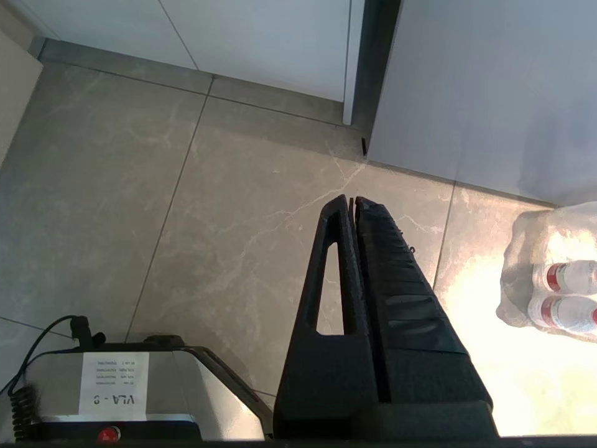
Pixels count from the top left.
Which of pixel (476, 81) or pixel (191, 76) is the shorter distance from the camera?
Pixel (476, 81).

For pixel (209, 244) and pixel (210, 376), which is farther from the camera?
Pixel (209, 244).

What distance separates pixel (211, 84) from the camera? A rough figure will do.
About 93 centimeters.

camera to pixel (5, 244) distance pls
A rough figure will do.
About 91 centimeters.

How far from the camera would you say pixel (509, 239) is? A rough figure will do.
About 82 centimeters.

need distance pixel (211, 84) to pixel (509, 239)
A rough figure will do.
About 74 centimeters.

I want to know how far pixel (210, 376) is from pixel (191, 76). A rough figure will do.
About 67 centimeters.

